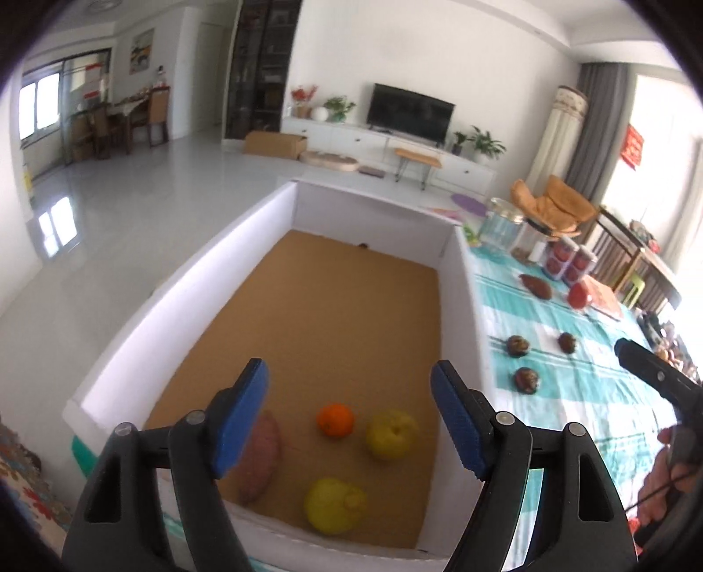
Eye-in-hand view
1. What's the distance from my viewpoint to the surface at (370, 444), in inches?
8.2 inches
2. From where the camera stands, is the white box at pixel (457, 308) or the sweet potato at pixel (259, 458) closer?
The sweet potato
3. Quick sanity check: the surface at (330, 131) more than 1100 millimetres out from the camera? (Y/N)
Y
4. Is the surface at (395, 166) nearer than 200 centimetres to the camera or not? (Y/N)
N
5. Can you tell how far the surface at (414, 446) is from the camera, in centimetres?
23.0 centimetres
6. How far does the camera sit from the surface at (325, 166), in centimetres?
240.7 centimetres
